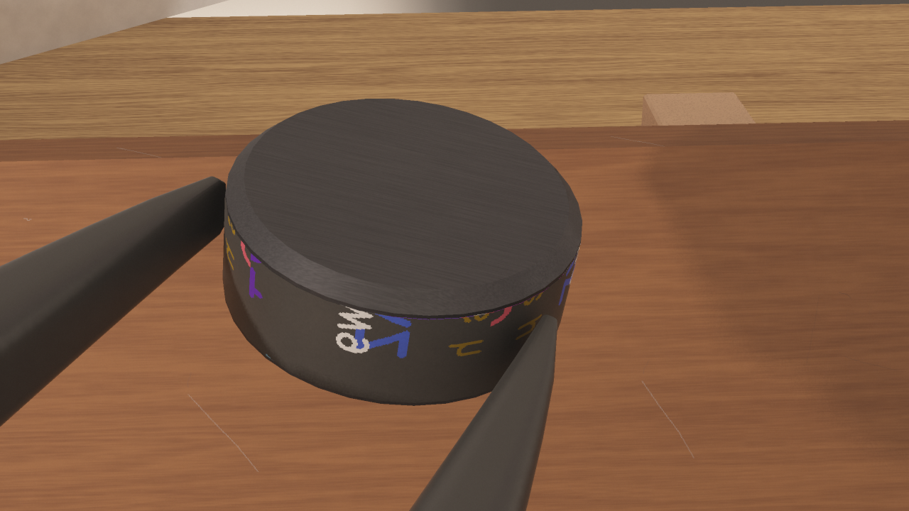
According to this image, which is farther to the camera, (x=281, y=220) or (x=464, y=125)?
(x=464, y=125)

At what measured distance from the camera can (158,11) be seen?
4177 millimetres

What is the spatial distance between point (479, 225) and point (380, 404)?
0.734 ft

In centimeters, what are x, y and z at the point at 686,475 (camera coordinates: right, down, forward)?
(9.7, 9.3, 51.5)

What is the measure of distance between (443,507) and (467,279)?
0.198ft

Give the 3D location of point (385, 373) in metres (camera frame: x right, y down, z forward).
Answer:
(-0.015, 0.026, 0.269)

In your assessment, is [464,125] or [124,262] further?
[464,125]

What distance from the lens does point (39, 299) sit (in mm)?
249

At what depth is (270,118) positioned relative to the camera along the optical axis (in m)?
3.381

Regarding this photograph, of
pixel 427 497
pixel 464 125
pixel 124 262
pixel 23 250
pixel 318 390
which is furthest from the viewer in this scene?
pixel 318 390

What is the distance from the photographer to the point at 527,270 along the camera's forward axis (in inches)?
10.65

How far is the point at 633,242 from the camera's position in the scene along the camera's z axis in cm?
46.2

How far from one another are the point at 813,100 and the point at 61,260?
343.5 cm

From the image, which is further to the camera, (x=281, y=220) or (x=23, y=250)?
(x=23, y=250)

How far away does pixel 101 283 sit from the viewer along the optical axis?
26.3 cm

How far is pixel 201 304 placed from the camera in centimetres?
46.6

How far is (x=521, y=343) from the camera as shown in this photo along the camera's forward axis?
27.9cm

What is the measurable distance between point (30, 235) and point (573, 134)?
0.203m

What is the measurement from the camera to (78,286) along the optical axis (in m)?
0.257

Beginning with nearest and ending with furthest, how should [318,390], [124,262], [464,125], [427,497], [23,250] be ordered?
[427,497]
[124,262]
[464,125]
[23,250]
[318,390]

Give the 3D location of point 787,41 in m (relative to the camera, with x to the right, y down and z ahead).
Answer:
(1.073, -0.689, 3.948)

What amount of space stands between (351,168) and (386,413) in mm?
219

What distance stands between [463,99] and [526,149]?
10.567 ft
